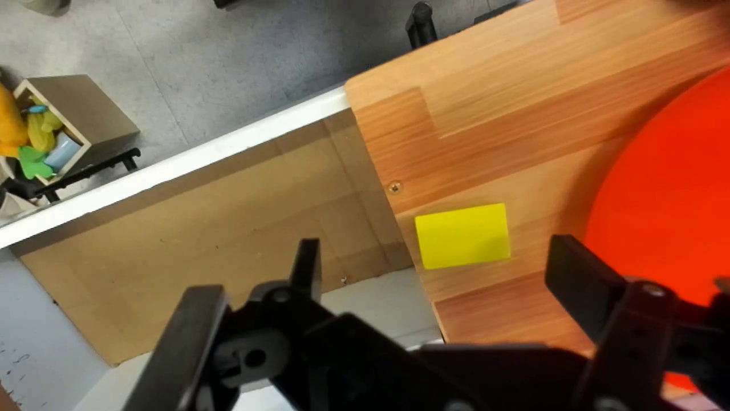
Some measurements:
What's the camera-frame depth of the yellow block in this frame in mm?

225 mm

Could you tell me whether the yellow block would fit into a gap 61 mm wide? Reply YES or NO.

YES

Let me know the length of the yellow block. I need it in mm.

48 mm

